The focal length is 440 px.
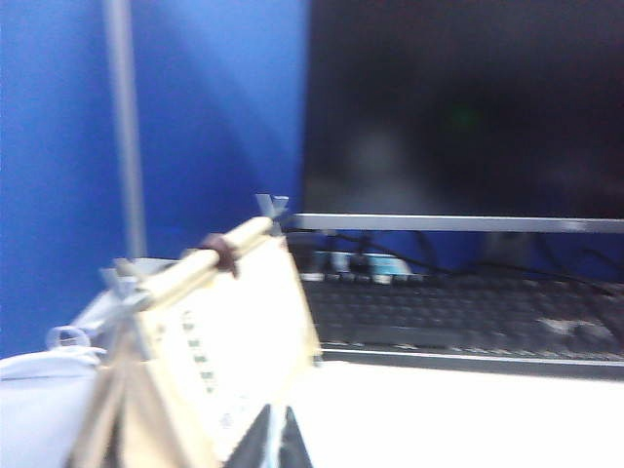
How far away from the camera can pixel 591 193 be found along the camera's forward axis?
49.9cm

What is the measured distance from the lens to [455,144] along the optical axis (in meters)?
0.457

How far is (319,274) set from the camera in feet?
1.867

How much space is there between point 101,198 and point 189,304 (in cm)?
32.6

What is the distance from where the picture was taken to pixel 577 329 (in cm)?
47.4

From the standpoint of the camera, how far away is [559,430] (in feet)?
1.268

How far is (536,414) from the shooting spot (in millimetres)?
403

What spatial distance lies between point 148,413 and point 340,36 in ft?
1.119

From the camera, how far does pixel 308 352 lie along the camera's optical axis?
1.445 ft

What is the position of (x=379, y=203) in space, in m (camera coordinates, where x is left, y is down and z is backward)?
(-0.062, -0.034, -0.463)

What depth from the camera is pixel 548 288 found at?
0.544 m

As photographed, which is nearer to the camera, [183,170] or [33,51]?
[33,51]

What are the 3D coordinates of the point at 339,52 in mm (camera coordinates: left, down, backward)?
(-18, -169, -408)

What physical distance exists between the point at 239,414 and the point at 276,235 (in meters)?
0.160

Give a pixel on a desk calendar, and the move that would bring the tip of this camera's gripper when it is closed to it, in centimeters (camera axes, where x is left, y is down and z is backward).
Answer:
(210, 341), offset (6.6, 3.5, -20.7)

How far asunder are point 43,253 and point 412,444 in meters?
0.378

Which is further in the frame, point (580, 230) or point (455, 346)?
point (580, 230)

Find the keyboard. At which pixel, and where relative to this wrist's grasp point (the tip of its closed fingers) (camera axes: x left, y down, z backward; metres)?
(458,316), offset (-0.160, 0.051, -0.389)

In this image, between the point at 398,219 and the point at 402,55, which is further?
the point at 398,219
